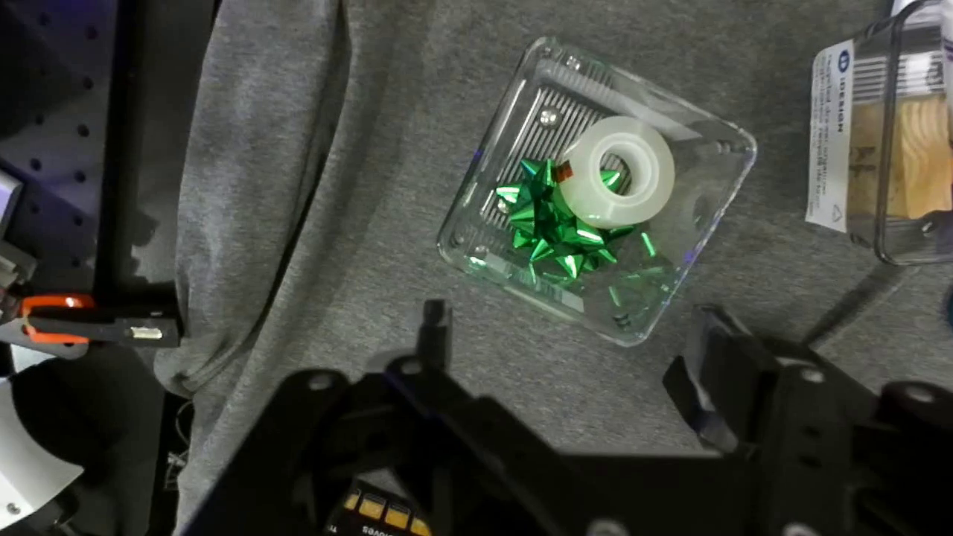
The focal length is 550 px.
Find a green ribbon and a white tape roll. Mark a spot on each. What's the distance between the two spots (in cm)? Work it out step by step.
Green ribbon: at (561, 239), depth ≈ 28.5 cm
White tape roll: at (620, 136), depth ≈ 27.2 cm
Difference across the image ≈ 5.8 cm
Depth difference = 28.5 - 27.2 = 1.3 cm
Total distance = √(difference across the image² + depth difference²) = √(5.8² + 1.3²) = 5.9 cm
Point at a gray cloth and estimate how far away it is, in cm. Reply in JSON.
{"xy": [352, 90], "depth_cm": 27.3}
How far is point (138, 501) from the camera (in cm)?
37.3
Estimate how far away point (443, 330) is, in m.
0.140
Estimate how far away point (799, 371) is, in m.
0.123
